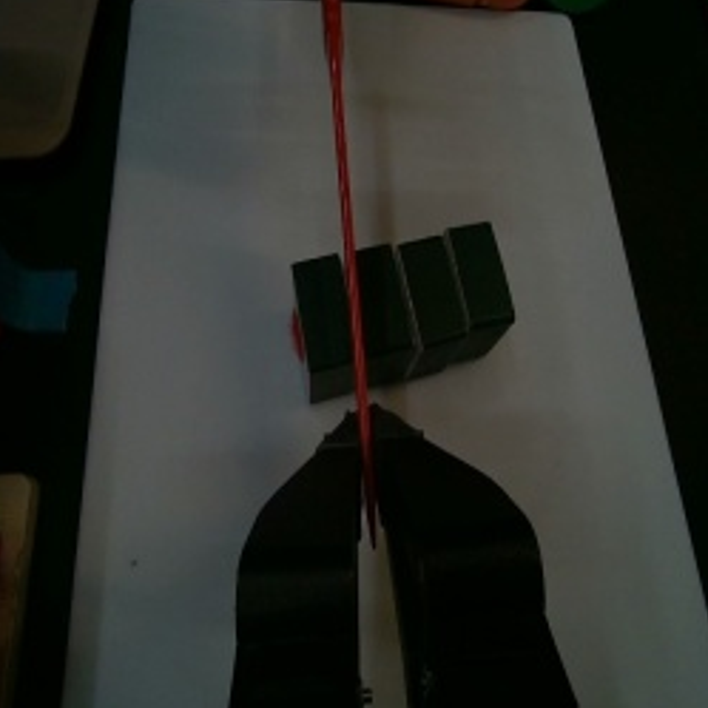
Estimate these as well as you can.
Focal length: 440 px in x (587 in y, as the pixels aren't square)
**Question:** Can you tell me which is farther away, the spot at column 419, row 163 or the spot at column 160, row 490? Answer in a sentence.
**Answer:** Seen from the camera, of the spot at column 419, row 163 and the spot at column 160, row 490 the further one is the spot at column 419, row 163.

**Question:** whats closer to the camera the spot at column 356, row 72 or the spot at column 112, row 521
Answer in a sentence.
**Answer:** From the camera's viewpoint, the closer of the spot at column 356, row 72 and the spot at column 112, row 521 is the spot at column 112, row 521.

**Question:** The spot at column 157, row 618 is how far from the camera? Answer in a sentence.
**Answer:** The picture puts the spot at column 157, row 618 at a depth of 157 mm.

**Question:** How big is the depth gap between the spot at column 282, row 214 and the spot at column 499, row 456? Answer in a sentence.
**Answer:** The difference in camera distance, the spot at column 282, row 214 minus the spot at column 499, row 456, is 29 mm.

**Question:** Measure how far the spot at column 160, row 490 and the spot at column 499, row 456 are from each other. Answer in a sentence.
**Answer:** The segment joining the spot at column 160, row 490 and the spot at column 499, row 456 has a length of 135 mm.

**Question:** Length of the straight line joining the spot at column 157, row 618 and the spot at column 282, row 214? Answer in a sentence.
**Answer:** As the crow flies, the spot at column 157, row 618 to the spot at column 282, row 214 is 137 mm.

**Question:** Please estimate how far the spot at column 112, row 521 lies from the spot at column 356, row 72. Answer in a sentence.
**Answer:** A string stretched from the spot at column 112, row 521 to the spot at column 356, row 72 would measure 202 mm.

